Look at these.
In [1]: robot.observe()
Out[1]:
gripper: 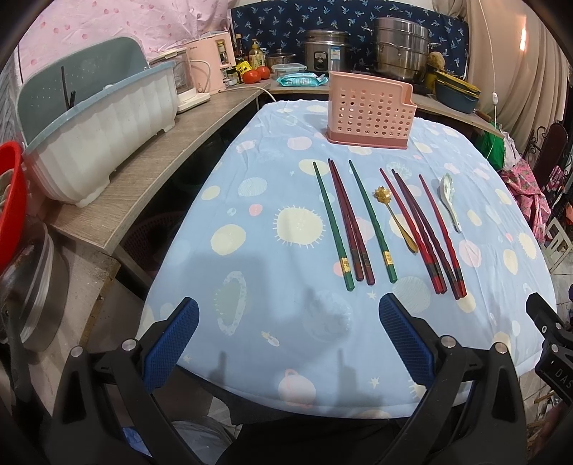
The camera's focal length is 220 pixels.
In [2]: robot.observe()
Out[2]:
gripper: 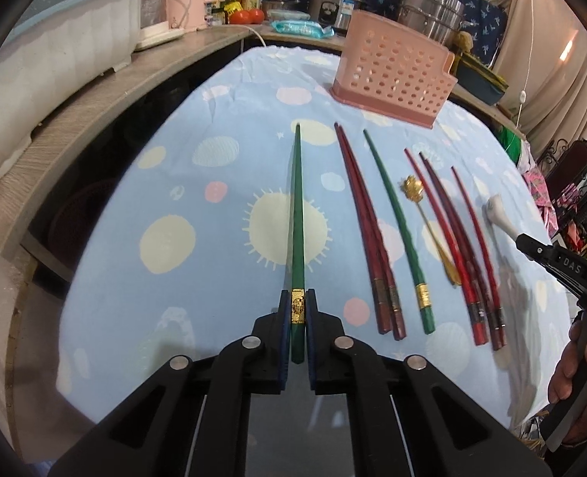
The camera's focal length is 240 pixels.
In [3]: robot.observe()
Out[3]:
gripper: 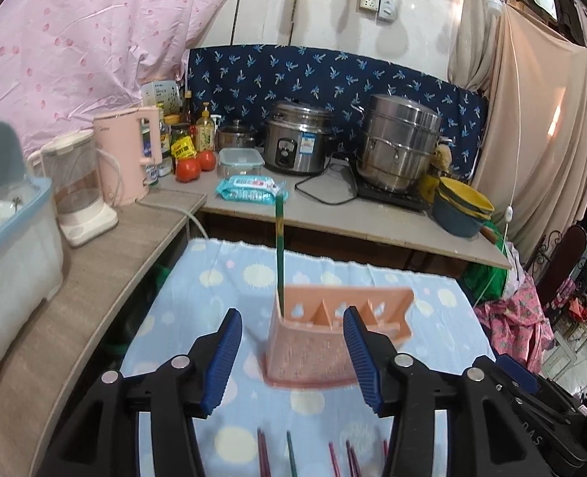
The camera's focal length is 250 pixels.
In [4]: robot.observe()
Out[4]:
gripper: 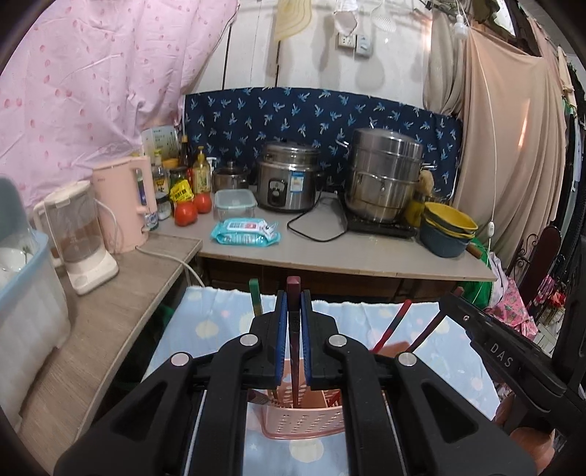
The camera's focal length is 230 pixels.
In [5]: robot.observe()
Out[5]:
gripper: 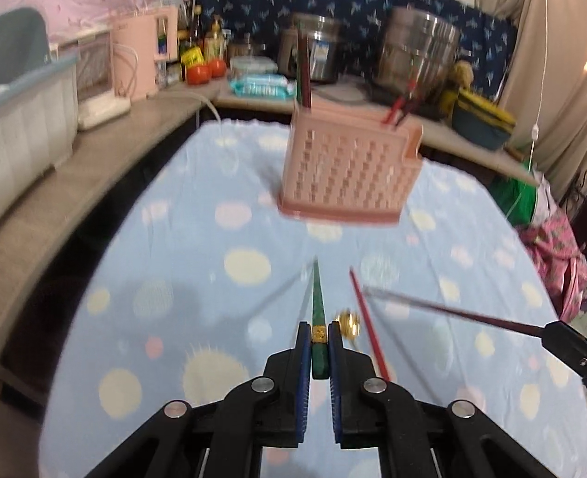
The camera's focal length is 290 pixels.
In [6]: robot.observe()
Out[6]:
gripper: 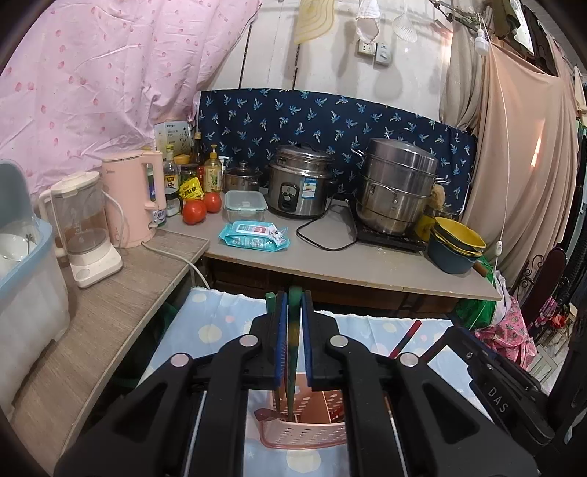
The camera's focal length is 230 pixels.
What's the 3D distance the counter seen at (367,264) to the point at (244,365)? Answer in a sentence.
Between the counter seen at (367,264) and the point at (244,365), the distance is 0.64 m.
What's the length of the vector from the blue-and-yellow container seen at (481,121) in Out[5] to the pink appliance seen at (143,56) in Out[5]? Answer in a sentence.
distance from the blue-and-yellow container seen at (481,121) in Out[5] to the pink appliance seen at (143,56) in Out[5] is roughly 0.99 m
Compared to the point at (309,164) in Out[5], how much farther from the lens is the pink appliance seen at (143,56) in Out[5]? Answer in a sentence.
The camera's distance to the pink appliance seen at (143,56) in Out[5] is greater than its distance to the point at (309,164) in Out[5] by 0.20 m.
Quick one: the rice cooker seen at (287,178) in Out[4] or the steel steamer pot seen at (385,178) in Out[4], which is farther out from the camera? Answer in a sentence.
Of the two, the steel steamer pot seen at (385,178) in Out[4] and the rice cooker seen at (287,178) in Out[4], the farther is the rice cooker.
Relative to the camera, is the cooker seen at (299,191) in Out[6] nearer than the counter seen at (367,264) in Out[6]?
No
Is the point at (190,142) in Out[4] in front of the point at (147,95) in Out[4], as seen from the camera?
No
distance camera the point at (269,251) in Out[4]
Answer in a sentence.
Relative to the camera, the point at (269,251) in Out[4] sits at a depth of 0.64 m.
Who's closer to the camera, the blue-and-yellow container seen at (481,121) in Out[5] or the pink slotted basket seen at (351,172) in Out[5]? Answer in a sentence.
Between the blue-and-yellow container seen at (481,121) in Out[5] and the pink slotted basket seen at (351,172) in Out[5], the one more in the foreground is the pink slotted basket.
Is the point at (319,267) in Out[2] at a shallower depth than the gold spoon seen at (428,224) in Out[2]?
Yes
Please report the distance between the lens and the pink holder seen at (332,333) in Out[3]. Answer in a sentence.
Measured from the camera, the pink holder seen at (332,333) in Out[3] is 0.24 m away.
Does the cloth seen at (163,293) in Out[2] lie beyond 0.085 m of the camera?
Yes
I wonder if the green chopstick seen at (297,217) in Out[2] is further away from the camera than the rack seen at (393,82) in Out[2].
No
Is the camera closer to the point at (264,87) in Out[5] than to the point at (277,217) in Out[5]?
No
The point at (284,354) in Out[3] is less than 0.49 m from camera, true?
Yes
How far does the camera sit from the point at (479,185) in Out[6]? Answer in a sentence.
The depth of the point at (479,185) in Out[6] is 0.82 m.
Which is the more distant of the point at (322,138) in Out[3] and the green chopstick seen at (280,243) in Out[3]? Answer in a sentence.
Between the point at (322,138) in Out[3] and the green chopstick seen at (280,243) in Out[3], the one lying at greater depth is the point at (322,138) in Out[3].
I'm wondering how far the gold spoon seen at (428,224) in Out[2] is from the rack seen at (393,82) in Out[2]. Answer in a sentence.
The real-world distance between the rack seen at (393,82) in Out[2] and the gold spoon seen at (428,224) in Out[2] is approximately 0.22 m.
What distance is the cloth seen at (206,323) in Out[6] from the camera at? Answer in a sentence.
The camera sees the cloth seen at (206,323) in Out[6] at a depth of 0.40 m.
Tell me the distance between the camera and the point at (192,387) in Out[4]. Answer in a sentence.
The distance between the lens and the point at (192,387) in Out[4] is 0.06 m.
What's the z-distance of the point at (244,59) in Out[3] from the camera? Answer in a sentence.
Measured from the camera, the point at (244,59) in Out[3] is 0.92 m away.
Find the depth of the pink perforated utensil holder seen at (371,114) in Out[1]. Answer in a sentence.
The camera's distance to the pink perforated utensil holder seen at (371,114) in Out[1] comes out to 0.37 m.
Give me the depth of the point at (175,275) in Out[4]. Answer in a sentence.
The point at (175,275) in Out[4] lies at roughly 0.46 m from the camera.
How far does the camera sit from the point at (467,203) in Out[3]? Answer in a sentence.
The depth of the point at (467,203) in Out[3] is 0.67 m.
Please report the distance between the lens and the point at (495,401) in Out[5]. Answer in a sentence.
By my estimate, the point at (495,401) in Out[5] is 0.22 m from the camera.
